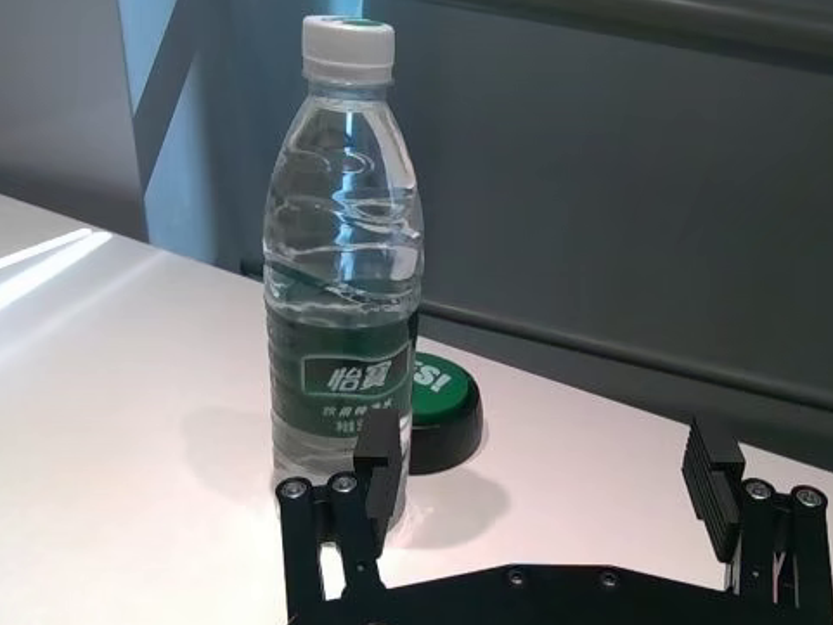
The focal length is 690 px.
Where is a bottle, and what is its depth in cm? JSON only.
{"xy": [343, 217], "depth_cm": 22.5}
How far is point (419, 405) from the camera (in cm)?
36.3
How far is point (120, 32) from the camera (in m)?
0.535
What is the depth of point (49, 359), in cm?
40.4
